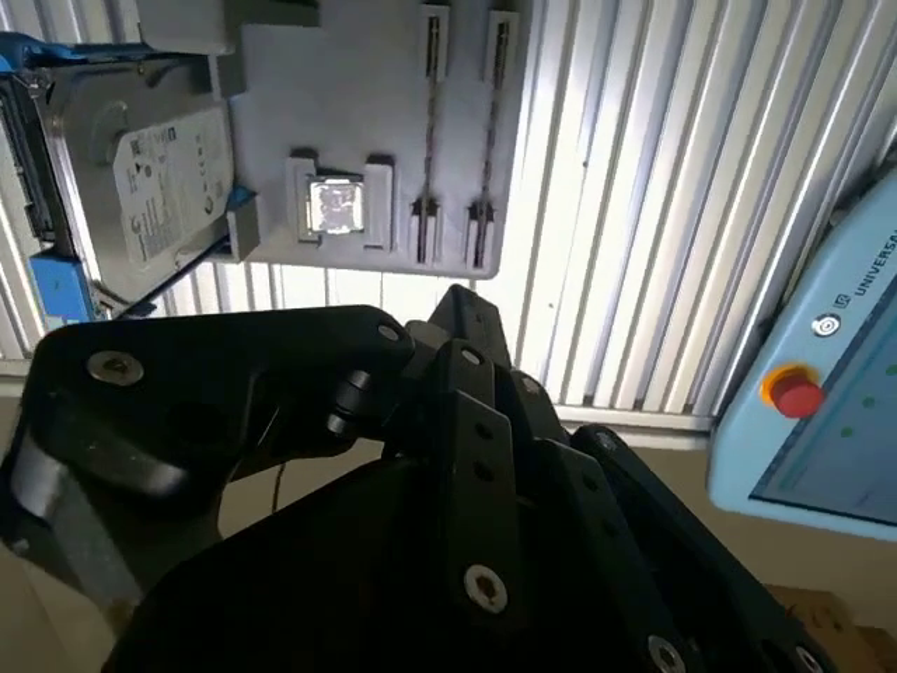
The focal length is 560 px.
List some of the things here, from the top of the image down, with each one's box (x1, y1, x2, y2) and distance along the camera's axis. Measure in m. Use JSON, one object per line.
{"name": "silver hard drive", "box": [31, 57, 234, 317], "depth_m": 0.243}
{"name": "silver CPU chip", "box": [308, 178, 364, 234], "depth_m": 0.344}

